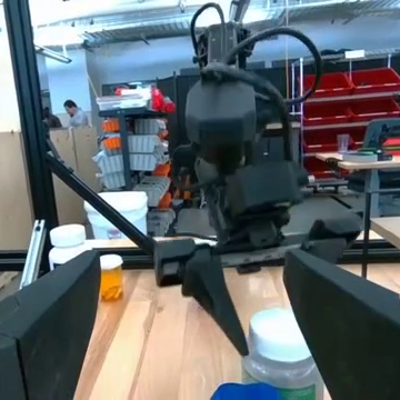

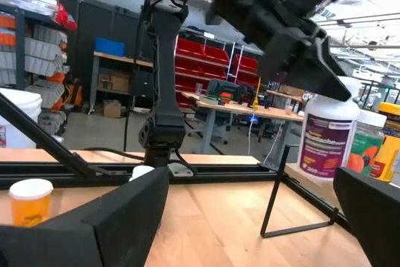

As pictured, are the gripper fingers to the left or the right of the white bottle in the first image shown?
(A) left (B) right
(B)
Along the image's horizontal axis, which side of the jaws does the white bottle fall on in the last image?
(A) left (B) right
(B)
